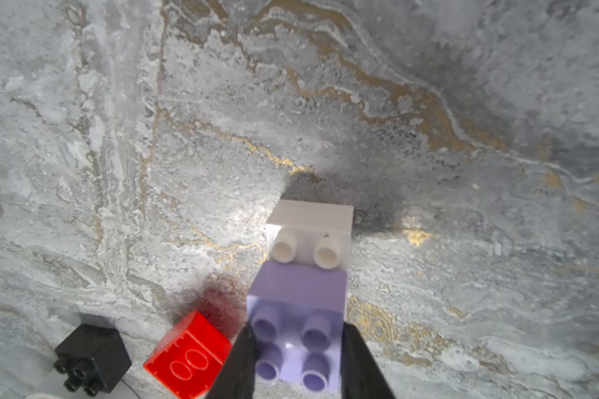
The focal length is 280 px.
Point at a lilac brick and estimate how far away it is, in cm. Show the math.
Position in the image: (295, 301)
Edges: (249, 323), (342, 330)
Apparent size = √((342 - 249)² + (330 - 323)²) = 93 px
Real size ≈ 2.8 cm
Depth = focal length · real size / apparent size = 280 · 2.8 / 93 = 8.4 cm
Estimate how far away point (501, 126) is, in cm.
8.8
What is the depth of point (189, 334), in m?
0.135
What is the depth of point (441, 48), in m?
0.084
